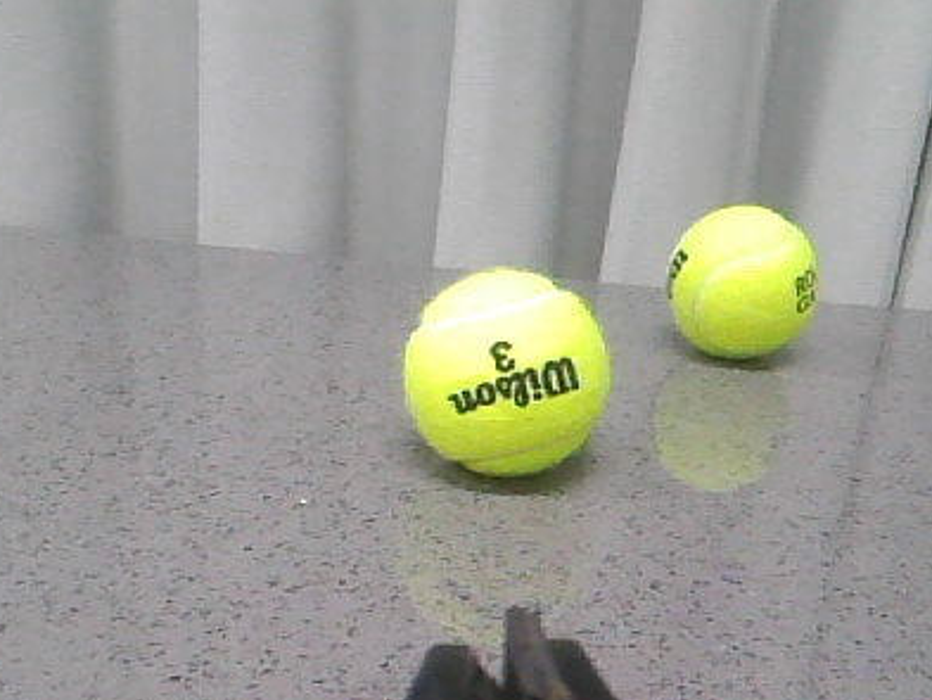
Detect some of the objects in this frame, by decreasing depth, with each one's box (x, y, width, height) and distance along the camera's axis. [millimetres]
yellow tennis ball: [669, 204, 149, 154]; 520 mm
yellow tennis ball: [403, 268, 206, 209]; 376 mm

